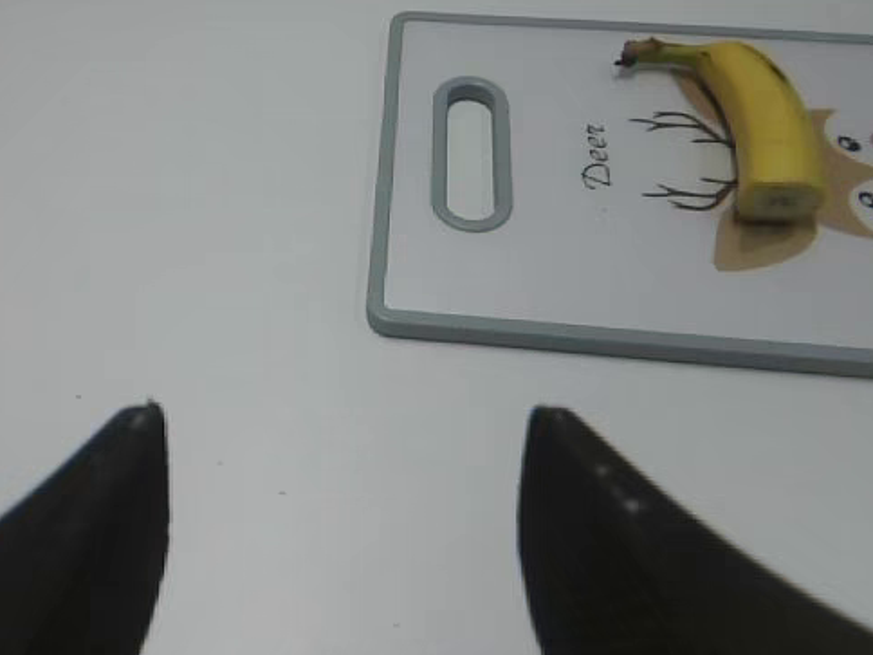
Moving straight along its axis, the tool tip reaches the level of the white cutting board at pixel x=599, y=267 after 28 centimetres.
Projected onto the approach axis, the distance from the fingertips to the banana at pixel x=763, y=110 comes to 33 centimetres.
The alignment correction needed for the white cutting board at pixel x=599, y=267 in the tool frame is 12 centimetres right and 9 centimetres down.
